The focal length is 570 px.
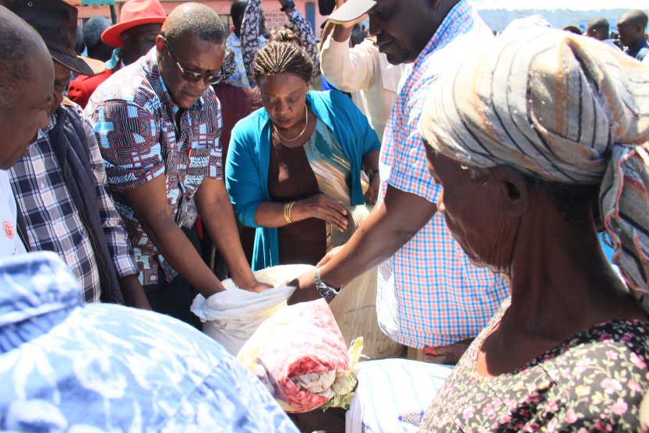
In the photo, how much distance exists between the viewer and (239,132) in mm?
3152

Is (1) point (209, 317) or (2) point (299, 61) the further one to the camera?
(2) point (299, 61)

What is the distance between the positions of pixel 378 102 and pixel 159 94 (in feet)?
6.94

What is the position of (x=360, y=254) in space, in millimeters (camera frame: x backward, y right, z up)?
(-2137, 135, -143)

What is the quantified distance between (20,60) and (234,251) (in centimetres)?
158

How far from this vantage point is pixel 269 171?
3.15 metres

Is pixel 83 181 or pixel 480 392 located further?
pixel 83 181

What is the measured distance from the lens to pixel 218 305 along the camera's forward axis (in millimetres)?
2499

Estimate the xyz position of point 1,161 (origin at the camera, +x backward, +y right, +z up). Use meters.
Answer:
(-1.54, -0.88, 0.15)

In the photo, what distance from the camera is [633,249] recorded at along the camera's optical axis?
101 cm

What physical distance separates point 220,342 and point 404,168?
1.18 metres

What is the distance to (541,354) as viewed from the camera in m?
1.15

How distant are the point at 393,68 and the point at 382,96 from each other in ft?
0.69

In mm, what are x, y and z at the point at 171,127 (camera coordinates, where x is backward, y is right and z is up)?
(-2481, -671, 392)

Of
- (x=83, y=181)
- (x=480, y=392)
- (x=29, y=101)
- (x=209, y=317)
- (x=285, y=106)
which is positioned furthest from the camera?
(x=285, y=106)

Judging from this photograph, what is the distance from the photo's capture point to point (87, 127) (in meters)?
2.15

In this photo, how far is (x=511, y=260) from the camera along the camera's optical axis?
129cm

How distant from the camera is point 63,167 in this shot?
1.98 m

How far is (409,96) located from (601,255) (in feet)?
3.24

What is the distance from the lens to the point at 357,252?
2145mm

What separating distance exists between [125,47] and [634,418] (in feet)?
13.6

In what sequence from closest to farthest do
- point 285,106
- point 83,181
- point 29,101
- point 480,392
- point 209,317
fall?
1. point 480,392
2. point 29,101
3. point 83,181
4. point 209,317
5. point 285,106
